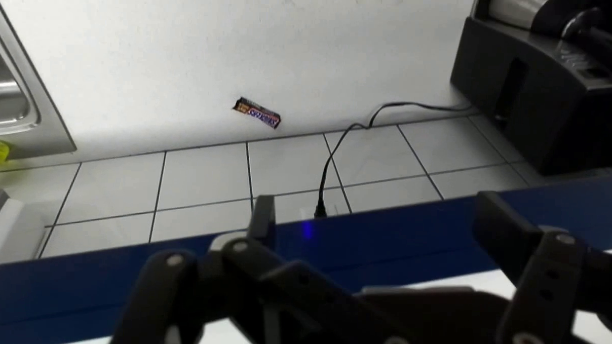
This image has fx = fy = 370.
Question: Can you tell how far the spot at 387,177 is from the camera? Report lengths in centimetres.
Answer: ~86.1 cm.

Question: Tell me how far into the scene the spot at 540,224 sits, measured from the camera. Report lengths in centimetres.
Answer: ~31.0 cm.

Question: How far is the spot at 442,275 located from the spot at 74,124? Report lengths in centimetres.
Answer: ~86.8 cm.

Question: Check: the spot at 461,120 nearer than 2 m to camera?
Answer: Yes.

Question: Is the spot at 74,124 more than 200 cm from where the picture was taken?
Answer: No.

